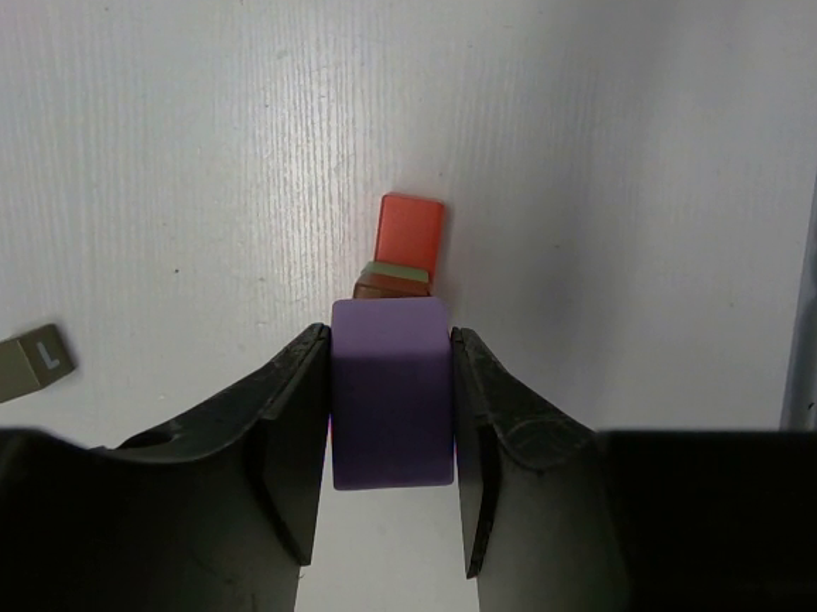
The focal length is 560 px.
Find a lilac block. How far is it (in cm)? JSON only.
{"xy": [390, 365], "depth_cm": 13.2}
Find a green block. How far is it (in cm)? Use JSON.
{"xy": [382, 269], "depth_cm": 25.1}
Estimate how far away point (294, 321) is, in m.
0.303
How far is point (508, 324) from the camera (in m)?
0.302
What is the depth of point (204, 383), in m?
0.310
